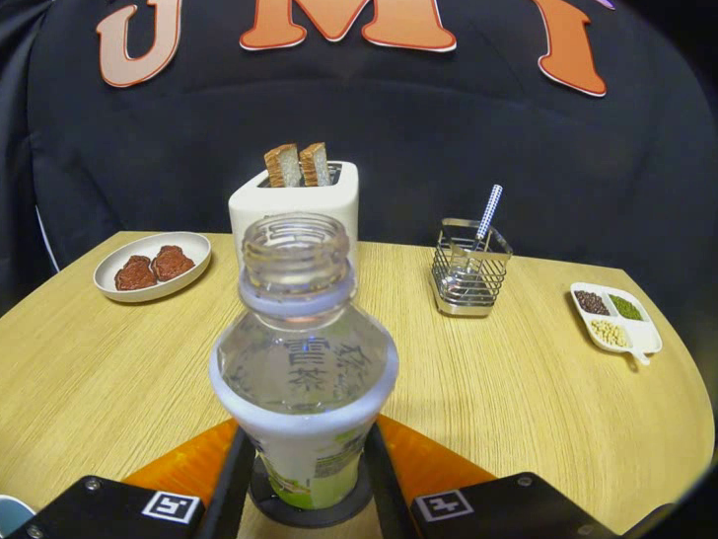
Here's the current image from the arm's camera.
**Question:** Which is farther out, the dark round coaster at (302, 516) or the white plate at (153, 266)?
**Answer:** the white plate

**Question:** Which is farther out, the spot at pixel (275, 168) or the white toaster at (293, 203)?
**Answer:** the spot at pixel (275, 168)

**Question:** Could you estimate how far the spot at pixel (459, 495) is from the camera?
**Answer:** 6.6 cm

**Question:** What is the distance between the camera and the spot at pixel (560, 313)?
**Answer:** 38.8 cm

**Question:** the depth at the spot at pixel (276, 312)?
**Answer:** 7.7 cm

